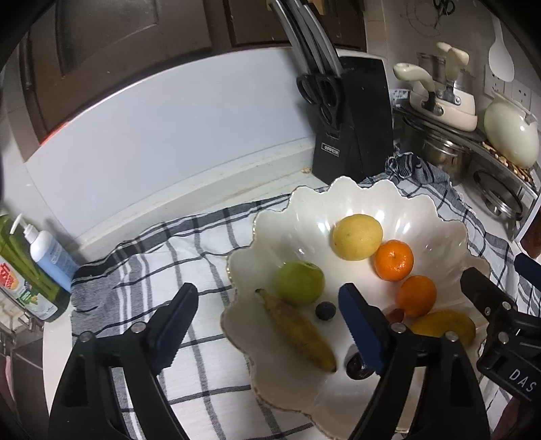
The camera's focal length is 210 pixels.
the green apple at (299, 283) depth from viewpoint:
19.4 cm
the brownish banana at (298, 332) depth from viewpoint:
16.7 cm
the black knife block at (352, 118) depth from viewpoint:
25.3 cm
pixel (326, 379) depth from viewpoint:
15.2 cm
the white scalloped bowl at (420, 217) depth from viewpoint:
22.1 cm
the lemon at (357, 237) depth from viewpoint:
21.0 cm
